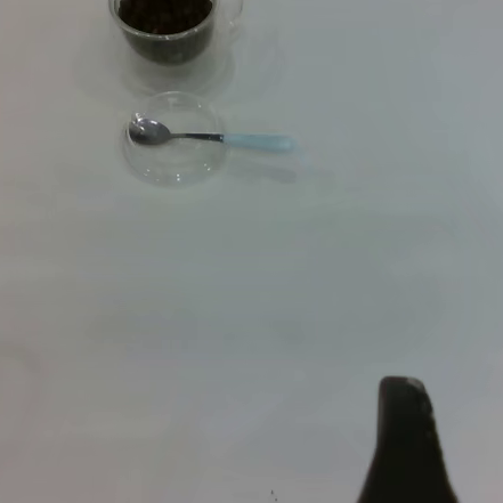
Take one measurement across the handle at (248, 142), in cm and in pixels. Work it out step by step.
True span ≈ 5.8 cm
Endpoints: (223, 142), (293, 144)
Apparent span = √((293 - 223)² + (144 - 142)²) = 70 px
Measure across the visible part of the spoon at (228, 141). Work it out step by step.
True span ≈ 13.6 cm
Endpoints: (127, 129), (292, 149)
Apparent span = √((292 - 127)² + (149 - 129)²) = 166 px
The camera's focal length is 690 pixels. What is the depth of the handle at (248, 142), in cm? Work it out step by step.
Depth = focal length · true span / apparent span = 690 · 5.8 / 70 = 57.2 cm
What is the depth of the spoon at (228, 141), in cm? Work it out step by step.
Depth = focal length · true span / apparent span = 690 · 13.6 / 166 = 56.5 cm
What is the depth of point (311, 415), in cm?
46.1
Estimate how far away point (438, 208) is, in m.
0.55
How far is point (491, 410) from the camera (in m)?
0.47
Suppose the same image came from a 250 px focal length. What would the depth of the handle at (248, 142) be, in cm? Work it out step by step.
Depth = focal length · true span / apparent span = 250 · 5.8 / 70 = 20.7 cm
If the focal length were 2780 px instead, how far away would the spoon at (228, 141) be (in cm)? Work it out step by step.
Depth = focal length · true span / apparent span = 2780 · 13.6 / 166 = 227.8 cm
